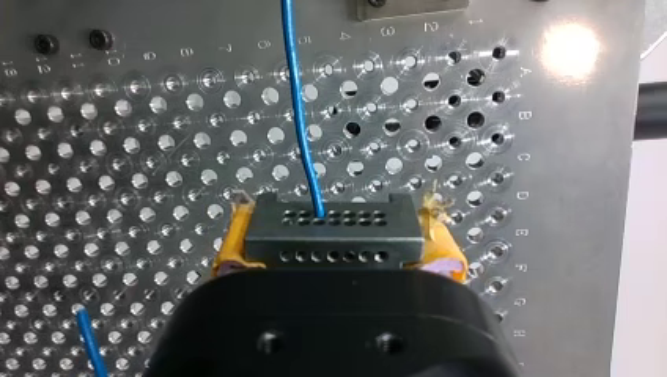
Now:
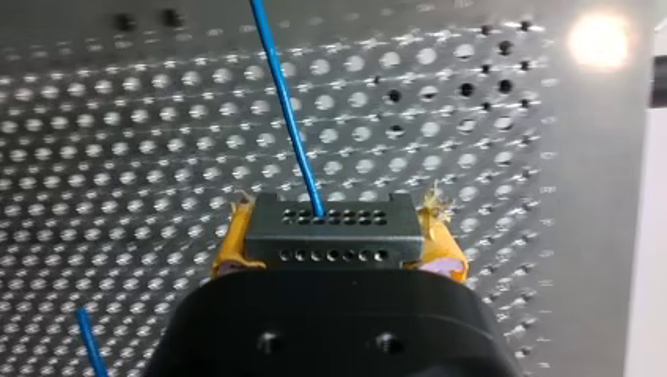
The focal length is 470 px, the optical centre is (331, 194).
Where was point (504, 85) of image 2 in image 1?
[473, 117]
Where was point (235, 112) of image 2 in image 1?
[175, 145]
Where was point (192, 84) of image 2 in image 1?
[125, 113]
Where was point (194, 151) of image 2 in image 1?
[129, 189]
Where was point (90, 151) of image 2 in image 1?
[11, 188]
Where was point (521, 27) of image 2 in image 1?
[493, 54]
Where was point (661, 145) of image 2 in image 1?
[645, 179]
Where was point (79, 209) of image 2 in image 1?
[1, 253]
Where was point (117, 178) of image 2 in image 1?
[42, 218]
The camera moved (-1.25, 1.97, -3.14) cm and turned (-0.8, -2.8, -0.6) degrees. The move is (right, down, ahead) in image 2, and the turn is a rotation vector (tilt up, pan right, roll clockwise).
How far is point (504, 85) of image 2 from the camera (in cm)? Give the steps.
Same point in image 1: (473, 117)
Lens distortion: small
Without the rotation = (473, 117) rotated by (0.8, 2.8, 0.6) degrees = (500, 111)
Shift in y = 111 - 85 = 26 px
Pixels from centre = 111 - 194 = -83 px
Depth = (focal length * move down - pixels from centre * move ahead) / shift = (470 * 1.97 - (-83) * (-3.14)) / 26 = (925.9 - 260.62) / 26 = 665.28 / 26 = 25.6 cm
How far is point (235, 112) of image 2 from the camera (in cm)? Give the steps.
Same point in image 1: (175, 145)
Lens distortion: small
Without the rotation = (175, 145) rotated by (0.8, 2.8, 0.6) degrees = (200, 138)
Shift in x = 200 - 235 = -35 px
Pixels from centre = 200 - 331 = -131 px
Depth = (focal length * move right - pixels from centre * move ahead) / shift = (470 * (-1.25) - (-131) * (-3.14)) / (-35) = (-587.5 - 411.34) / (-35) = -998.84 / (-35) = 28.5 cm
